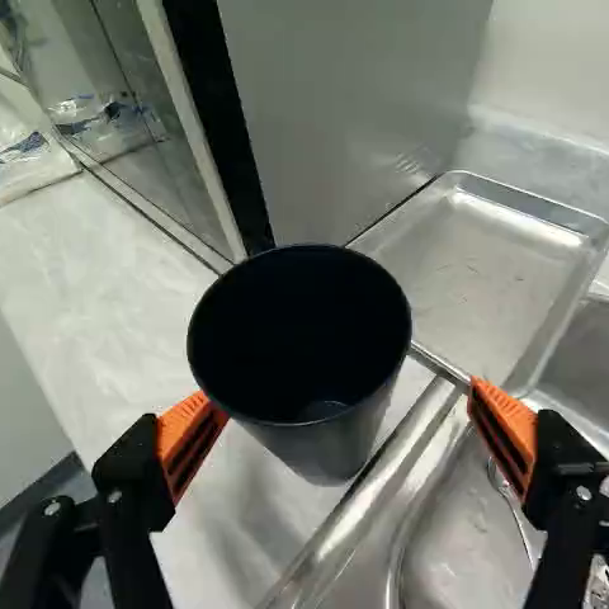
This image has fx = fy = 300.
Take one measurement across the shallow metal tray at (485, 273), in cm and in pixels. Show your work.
Physical size ≈ 23.5 cm
Edge pixels: (385, 217), (567, 319)
Size in pixels = √((567 − 385)² + (319 − 217)²) = 209 px
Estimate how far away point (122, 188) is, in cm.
41.0
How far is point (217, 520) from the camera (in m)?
0.231
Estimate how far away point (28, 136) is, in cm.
51.8
